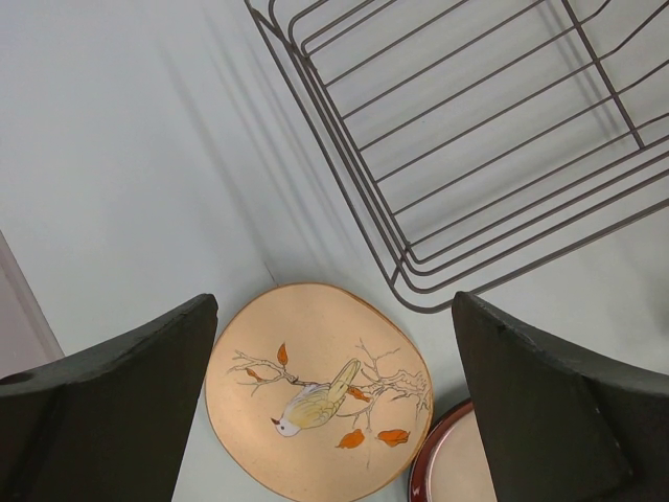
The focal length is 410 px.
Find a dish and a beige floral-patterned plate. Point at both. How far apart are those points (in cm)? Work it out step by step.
Dish: pixel (450, 471), depth ≈ 36.5 cm
Beige floral-patterned plate: pixel (319, 389), depth ≈ 37.9 cm
Difference across the image ≈ 13.7 cm
Depth difference = 37.9 - 36.5 = 1.4 cm
Distance = √(difference across the image² + depth difference²) = √(13.7² + 1.4²) = 13.8 cm
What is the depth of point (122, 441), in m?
0.086
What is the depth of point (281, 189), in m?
0.373
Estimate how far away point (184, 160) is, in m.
0.384
